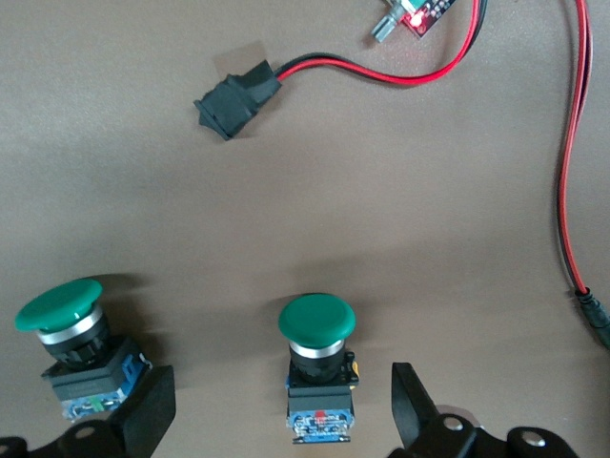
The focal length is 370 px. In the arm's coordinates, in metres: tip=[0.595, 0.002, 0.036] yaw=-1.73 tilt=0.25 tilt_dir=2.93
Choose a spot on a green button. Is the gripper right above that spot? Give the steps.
Green button: at (316, 320)
Spot straight below the gripper: (287, 346)
Error right in the picture: about 0.015 m
Error up in the picture: about 0.013 m
Picture right, in the arm's axes = (cos(yaw), sin(yaw)) = (cos(-1.73), sin(-1.73)) = (-0.159, -0.987)
Picture up, in the arm's axes = (-sin(yaw), cos(yaw)) = (0.987, -0.159)
Move = error right * picture right + error up * picture up = 0.015 * (-0.159, -0.987) + 0.013 * (0.987, -0.159) = (0.010, -0.017) m
New position = tip + move = (0.595, 0.002) + (0.010, -0.017) = (0.605, -0.015) m
Distance to move = sqrt(0.010^2 + (-0.017)^2) = 0.01972 m
Lined up (within 0.02 m)? 0.01972 < 0.02, so yes
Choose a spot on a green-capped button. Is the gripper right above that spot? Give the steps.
Green-capped button: at (60, 307)
Spot straight below the gripper: (287, 346)
Error right in the picture: about -0.109 m
Error up in the picture: about 0.023 m
Picture right, in the arm's axes = (cos(yaw), sin(yaw)) = (cos(-1.73), sin(-1.73)) = (-0.159, -0.987)
Picture up, in the arm's axes = (-sin(yaw), cos(yaw)) = (0.987, -0.159)
Move = error right * picture right + error up * picture up = -0.109 * (-0.159, -0.987) + 0.023 * (0.987, -0.159) = (0.040, 0.104) m
New position = tip + move = (0.595, 0.002) + (0.040, 0.104) = (0.635, 0.106) m
Distance to move = sqrt(0.040^2 + 0.104^2) = 0.111 m
Lined up (within 0.02 m)? 0.111 >= 0.02, so no
